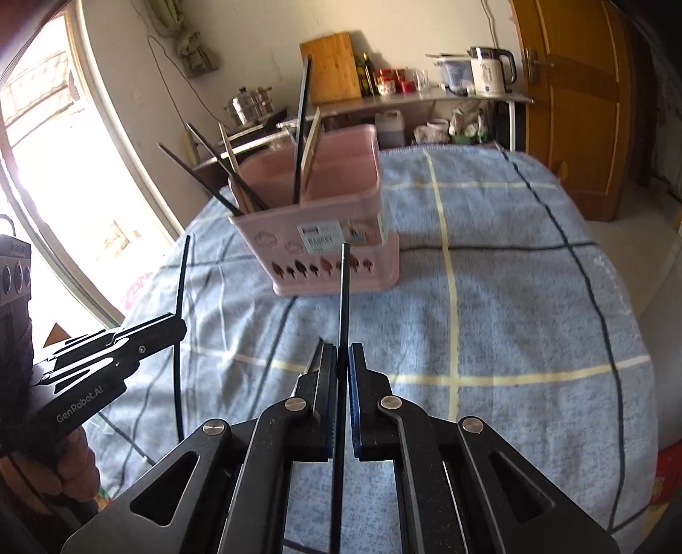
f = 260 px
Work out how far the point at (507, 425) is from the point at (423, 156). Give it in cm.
47 centimetres
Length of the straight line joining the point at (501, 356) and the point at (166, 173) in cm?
164 centimetres
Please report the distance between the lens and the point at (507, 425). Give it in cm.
15 centimetres
